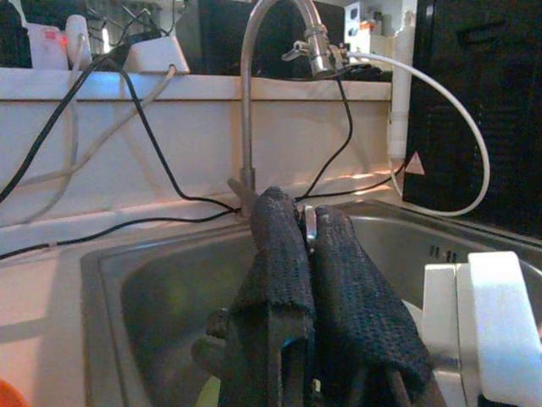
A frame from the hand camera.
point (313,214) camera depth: 9.2 centimeters
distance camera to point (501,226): 52.0 centimeters
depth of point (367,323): 5.8 centimeters
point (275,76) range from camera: 60.1 centimeters
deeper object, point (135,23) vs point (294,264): Point (135,23)
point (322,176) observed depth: 71.5 centimeters
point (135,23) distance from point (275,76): 23.8 centimeters
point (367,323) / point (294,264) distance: 1.7 centimeters
